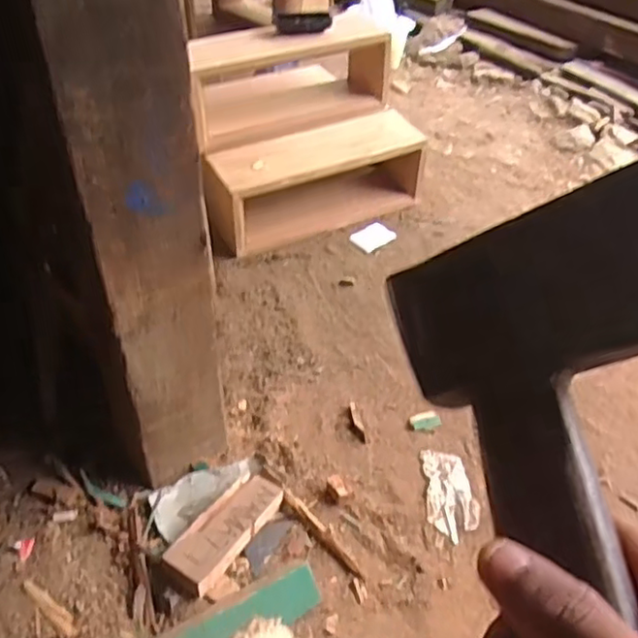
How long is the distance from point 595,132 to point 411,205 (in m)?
0.60

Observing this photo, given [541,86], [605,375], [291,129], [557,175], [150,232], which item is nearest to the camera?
[150,232]

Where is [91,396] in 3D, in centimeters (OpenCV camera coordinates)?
(-30.2, 10.2, 86.8)

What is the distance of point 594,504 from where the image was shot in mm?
199

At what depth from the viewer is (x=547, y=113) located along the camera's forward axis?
5.453 feet

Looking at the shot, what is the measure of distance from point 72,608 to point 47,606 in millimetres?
28

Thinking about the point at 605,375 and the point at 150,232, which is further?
the point at 605,375

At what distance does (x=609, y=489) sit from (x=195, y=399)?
21.97 inches

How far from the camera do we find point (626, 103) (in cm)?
168.2

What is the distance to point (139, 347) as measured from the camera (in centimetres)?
67.2

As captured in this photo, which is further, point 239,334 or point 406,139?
point 406,139

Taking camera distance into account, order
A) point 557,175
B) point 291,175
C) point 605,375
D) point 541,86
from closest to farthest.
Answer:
1. point 605,375
2. point 291,175
3. point 557,175
4. point 541,86

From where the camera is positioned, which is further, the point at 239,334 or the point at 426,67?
the point at 426,67

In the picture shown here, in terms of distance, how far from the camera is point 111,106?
49.8 centimetres

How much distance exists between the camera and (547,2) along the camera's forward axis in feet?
6.35

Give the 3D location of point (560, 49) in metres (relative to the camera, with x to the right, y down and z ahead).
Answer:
(0.679, -0.755, 1.835)

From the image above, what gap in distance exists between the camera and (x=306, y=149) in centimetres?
121.3

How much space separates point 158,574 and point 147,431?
162mm

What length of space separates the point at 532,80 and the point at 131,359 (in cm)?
152.1

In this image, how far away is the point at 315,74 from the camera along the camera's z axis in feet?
4.76

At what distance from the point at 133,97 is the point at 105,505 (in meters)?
0.52

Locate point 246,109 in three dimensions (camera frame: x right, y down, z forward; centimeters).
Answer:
(-14.6, -42.5, 132.4)

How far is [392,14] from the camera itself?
181.5cm
